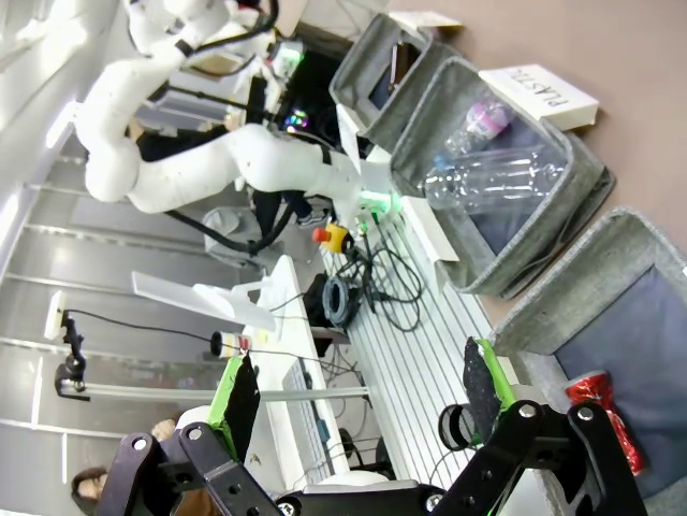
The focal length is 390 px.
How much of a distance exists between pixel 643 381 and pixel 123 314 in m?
3.097

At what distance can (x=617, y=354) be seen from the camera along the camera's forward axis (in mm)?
346

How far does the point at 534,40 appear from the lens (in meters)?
0.475

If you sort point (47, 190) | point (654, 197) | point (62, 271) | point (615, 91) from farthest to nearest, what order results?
point (47, 190) > point (62, 271) > point (615, 91) > point (654, 197)

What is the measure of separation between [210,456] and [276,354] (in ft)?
3.744

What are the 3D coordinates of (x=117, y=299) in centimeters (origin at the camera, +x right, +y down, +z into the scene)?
(-176.1, 25.6, 270.4)

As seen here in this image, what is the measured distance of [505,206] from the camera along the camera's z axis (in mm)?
480

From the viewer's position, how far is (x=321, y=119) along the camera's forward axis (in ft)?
6.816

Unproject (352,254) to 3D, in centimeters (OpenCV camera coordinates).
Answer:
(2.5, -3.3, 105.6)

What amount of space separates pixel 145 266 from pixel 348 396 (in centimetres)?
271.6

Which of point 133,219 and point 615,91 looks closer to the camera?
point 615,91

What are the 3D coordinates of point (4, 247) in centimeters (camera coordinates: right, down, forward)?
(-264.8, -14.6, 223.6)

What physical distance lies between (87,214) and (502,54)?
138.40 inches

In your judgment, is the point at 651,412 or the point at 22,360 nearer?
the point at 651,412

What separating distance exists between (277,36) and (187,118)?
3552 mm

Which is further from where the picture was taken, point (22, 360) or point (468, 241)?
point (22, 360)

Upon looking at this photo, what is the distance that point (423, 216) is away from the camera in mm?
546

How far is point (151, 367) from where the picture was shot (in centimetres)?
256.8

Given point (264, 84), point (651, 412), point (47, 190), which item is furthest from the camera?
point (47, 190)

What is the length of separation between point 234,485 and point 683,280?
1.351ft

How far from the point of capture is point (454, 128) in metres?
0.578

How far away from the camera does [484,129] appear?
0.491m

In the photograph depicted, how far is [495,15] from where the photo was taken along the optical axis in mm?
541
